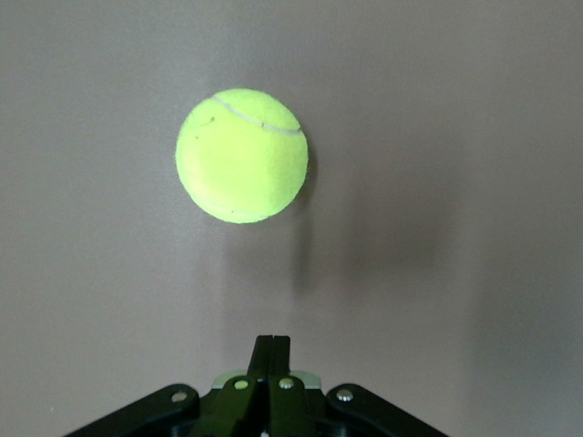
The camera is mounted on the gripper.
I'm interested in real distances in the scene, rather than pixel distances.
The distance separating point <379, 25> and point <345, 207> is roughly 0.102 m.
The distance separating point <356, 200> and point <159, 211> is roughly 0.115 m.
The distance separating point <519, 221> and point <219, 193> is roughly 0.179 m.
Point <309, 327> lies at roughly 0.218 m from the camera.
